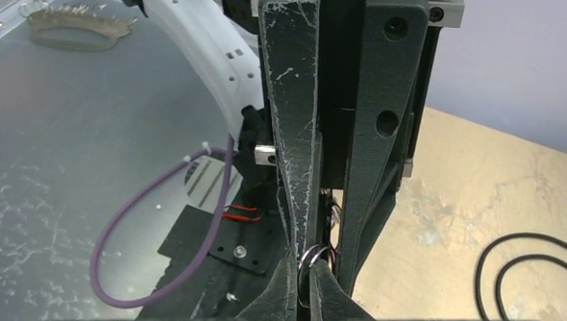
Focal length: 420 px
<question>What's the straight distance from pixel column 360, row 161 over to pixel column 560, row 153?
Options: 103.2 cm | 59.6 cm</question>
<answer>59.6 cm</answer>
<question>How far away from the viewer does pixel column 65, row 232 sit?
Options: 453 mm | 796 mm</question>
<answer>453 mm</answer>
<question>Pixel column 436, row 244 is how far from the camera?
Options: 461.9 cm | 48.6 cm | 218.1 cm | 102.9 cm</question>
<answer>48.6 cm</answer>
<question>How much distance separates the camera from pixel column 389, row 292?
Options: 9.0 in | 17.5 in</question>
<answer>17.5 in</answer>
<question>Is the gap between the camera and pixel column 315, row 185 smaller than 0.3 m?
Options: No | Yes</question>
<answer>Yes</answer>
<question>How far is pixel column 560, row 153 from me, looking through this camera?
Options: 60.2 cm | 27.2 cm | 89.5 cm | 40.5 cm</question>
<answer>60.2 cm</answer>
